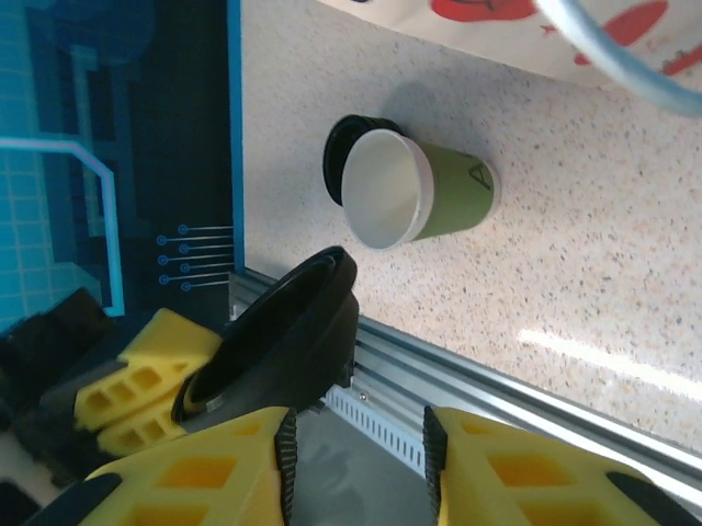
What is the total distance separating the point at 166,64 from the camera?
73.5cm

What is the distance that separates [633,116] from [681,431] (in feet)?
0.66

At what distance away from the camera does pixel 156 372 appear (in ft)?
0.59

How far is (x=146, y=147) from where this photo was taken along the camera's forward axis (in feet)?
2.42

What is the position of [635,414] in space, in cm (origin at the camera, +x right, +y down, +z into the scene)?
(19.2, 10.0, 28.8)

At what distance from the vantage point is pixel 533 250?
13.27 inches

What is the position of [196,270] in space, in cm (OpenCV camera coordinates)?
(-30.1, 0.5, 82.8)

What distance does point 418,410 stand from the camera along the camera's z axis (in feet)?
1.51

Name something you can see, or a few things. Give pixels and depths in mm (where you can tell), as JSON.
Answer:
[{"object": "round black lid", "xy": [280, 340]}, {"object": "olive-green paper cup", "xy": [439, 197], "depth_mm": 297}]

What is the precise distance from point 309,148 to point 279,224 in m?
0.14

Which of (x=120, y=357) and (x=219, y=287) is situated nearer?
(x=120, y=357)

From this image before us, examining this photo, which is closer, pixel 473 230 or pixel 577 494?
pixel 577 494

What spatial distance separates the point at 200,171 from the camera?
0.80 metres

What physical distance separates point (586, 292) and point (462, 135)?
0.17 meters

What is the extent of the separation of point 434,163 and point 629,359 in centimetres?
18.7

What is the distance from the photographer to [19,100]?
0.63 m

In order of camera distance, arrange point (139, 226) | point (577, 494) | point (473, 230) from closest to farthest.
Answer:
point (577, 494) < point (473, 230) < point (139, 226)

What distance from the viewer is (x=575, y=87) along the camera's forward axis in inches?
11.81
